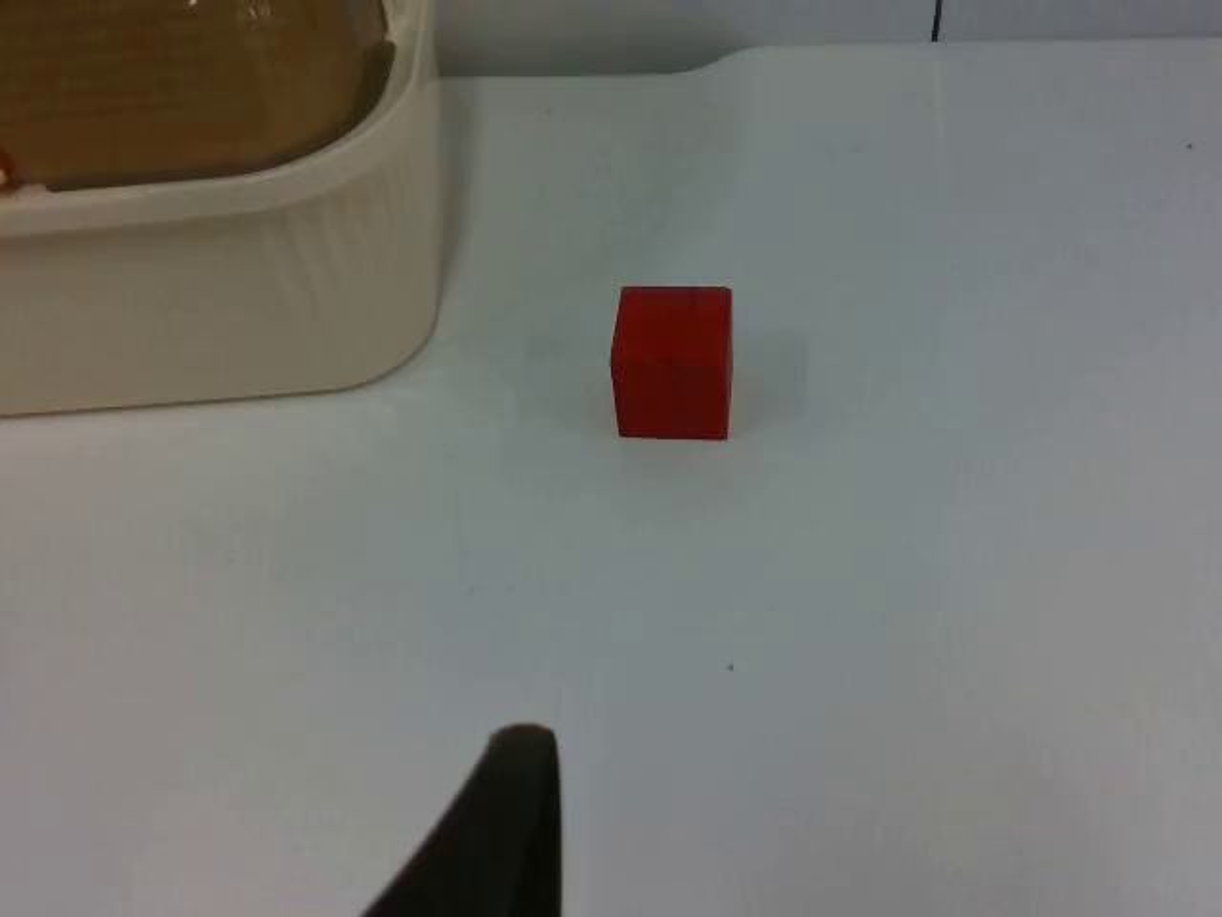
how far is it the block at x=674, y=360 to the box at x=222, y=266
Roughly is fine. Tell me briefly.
About 0.19 m, straight-line.
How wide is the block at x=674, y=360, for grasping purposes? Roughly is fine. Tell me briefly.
Close to 0.05 m.
